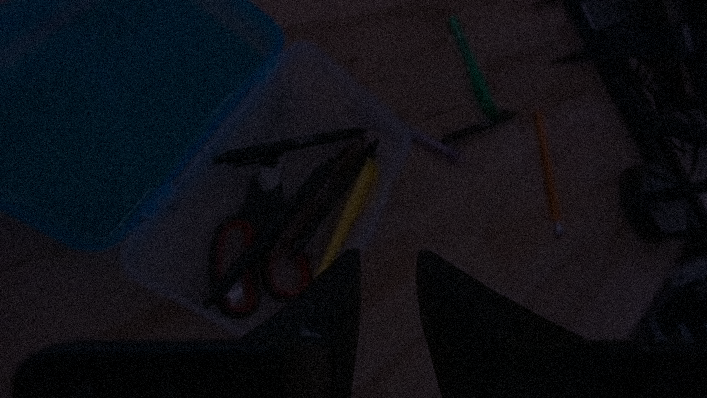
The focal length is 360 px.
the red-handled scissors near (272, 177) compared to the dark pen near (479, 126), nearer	The red-handled scissors
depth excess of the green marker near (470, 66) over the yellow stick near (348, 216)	0.127 metres
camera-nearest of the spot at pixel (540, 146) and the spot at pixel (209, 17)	The spot at pixel (209, 17)
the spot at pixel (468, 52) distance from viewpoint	0.441 metres
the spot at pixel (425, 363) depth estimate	0.328 metres
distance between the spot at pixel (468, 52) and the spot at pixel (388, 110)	0.160 metres
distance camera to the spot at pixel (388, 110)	0.365 metres
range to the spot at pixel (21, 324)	0.207 metres
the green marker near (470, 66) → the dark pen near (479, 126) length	0.077 metres
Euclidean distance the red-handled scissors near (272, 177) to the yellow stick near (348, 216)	0.072 metres
